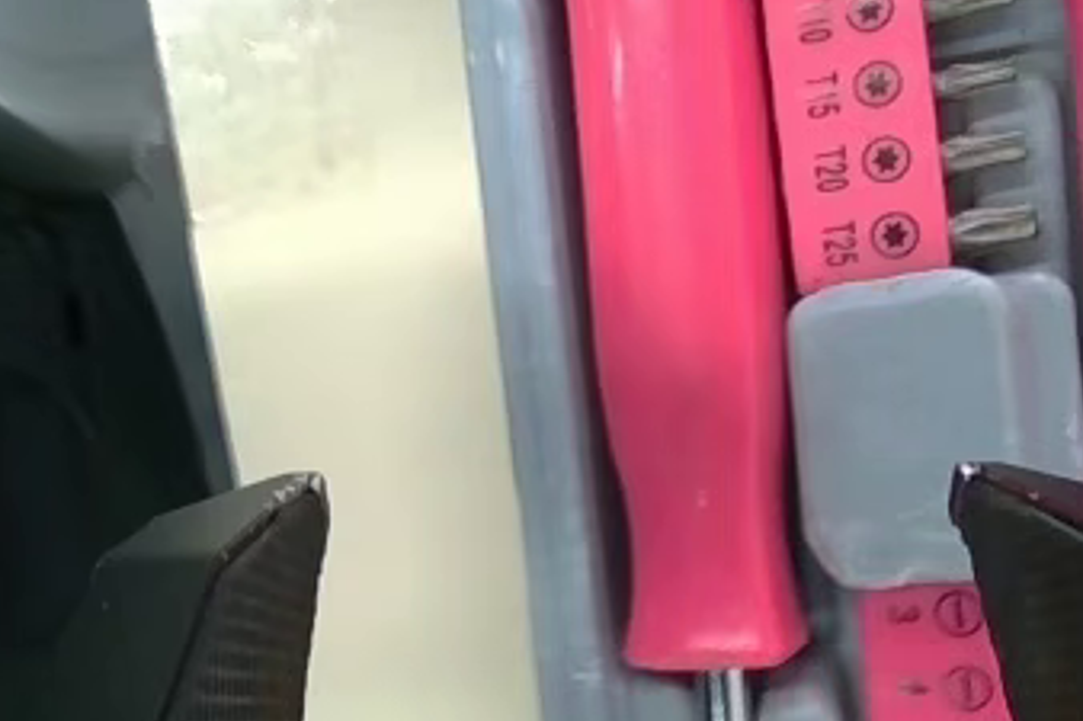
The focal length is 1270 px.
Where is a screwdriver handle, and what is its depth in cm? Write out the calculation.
Pixel: (664, 43)
Edges: (591, 272), (779, 256)
Apparent size = sqrt((779 - 591)^2 + (272 - 256)^2) = 189 px
True size ≈ 2.0 cm
Distance = focal length * true size / apparent size = 1270 * 2.0 / 189 = 13.4 cm
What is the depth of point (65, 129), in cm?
27.3
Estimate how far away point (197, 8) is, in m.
0.18
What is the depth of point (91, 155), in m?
0.28
